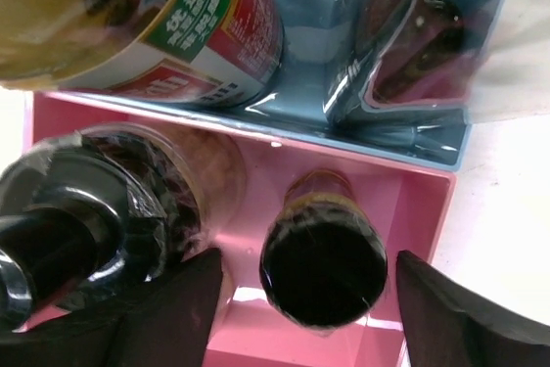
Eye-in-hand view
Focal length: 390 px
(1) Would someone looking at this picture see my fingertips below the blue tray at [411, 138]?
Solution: Yep.
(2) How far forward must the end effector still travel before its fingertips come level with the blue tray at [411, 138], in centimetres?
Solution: Estimated 6.8 cm.
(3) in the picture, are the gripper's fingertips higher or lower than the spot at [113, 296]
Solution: In the picture, the gripper's fingertips appear higher than the spot at [113, 296].
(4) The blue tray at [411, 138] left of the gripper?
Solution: Nope.
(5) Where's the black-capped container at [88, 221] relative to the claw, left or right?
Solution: Left, no doubt.
